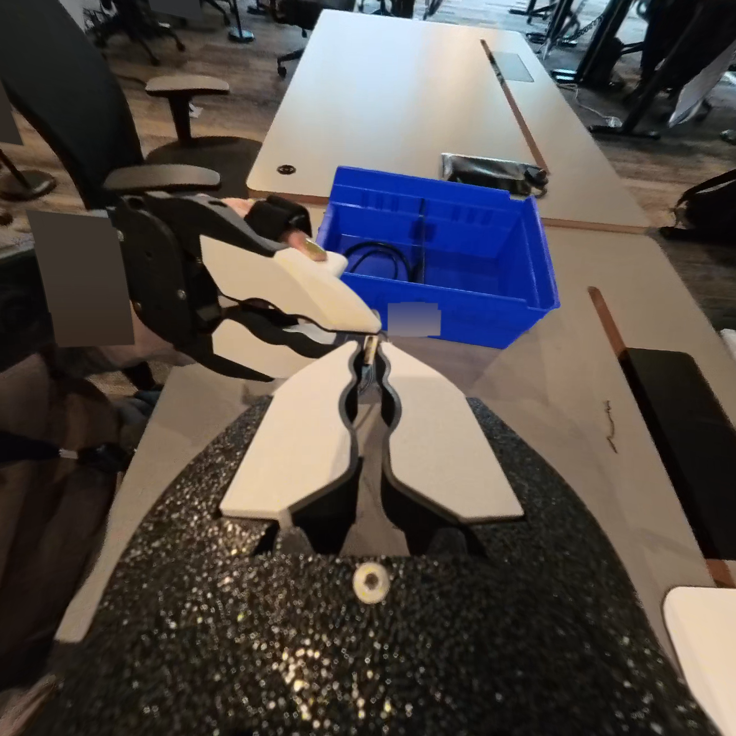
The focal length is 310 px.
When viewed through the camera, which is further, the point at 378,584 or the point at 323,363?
the point at 323,363

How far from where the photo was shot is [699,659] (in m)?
0.264

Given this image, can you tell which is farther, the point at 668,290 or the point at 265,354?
the point at 668,290

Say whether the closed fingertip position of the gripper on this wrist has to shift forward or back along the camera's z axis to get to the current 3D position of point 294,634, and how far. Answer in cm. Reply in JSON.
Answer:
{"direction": "back", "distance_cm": 10.0}

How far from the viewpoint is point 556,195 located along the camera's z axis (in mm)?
610

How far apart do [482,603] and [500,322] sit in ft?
1.181

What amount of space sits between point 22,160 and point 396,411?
2736 mm

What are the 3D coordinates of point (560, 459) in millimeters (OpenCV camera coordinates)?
(217, 103, 349)

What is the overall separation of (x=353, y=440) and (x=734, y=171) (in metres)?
2.792

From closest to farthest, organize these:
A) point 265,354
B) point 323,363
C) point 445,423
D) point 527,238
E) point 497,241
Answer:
point 445,423, point 323,363, point 265,354, point 527,238, point 497,241

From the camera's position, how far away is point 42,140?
5.920ft

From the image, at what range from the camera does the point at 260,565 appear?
5.1 cm

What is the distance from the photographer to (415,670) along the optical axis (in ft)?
0.135

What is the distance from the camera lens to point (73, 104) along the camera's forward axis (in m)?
0.704

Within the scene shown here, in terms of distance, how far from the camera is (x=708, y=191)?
69.46 inches

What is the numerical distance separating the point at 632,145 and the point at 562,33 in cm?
234.7

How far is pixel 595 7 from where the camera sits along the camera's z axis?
3747 mm

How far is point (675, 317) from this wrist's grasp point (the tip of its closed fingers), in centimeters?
58.3

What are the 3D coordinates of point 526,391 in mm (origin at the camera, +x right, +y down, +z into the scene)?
(201, 30, 391)

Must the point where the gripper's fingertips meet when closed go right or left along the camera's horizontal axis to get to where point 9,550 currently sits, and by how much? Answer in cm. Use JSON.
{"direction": "left", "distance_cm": 26.9}

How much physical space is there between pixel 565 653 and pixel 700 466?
1.571ft

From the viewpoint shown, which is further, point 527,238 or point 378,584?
point 527,238

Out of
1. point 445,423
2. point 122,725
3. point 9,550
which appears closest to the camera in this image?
point 122,725

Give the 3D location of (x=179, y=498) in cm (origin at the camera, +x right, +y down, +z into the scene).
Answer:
(-4.0, 2.8, 6.6)

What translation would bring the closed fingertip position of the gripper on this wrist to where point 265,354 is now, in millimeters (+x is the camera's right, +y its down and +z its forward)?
(-55, 2, 21)

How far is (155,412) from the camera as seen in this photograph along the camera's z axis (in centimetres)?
34.1

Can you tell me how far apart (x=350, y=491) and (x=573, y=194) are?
2.558 feet
